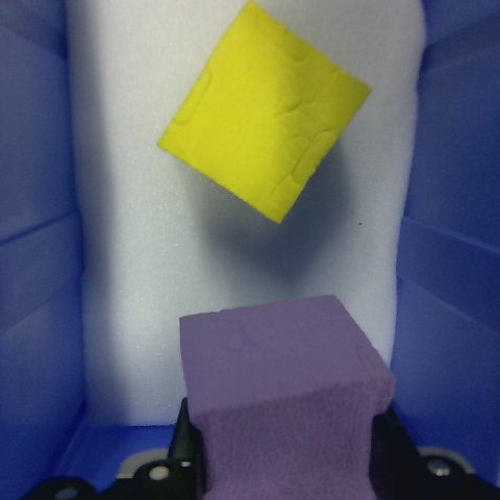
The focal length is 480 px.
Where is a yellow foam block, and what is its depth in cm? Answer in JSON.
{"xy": [269, 104], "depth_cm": 17.8}
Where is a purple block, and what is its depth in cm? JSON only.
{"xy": [290, 384], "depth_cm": 13.5}
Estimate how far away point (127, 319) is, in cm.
25.6
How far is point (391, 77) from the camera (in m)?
0.238
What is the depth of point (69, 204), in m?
0.232
